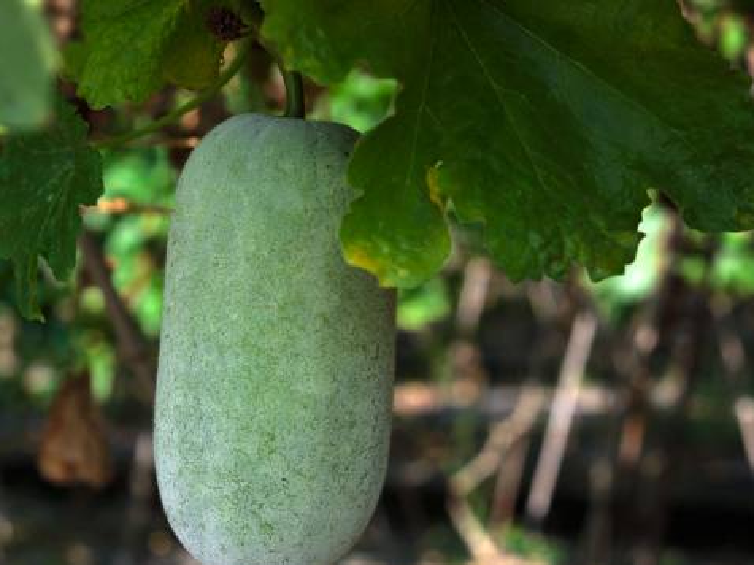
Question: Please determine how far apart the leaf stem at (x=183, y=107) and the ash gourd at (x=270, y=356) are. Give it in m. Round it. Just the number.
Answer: 0.2

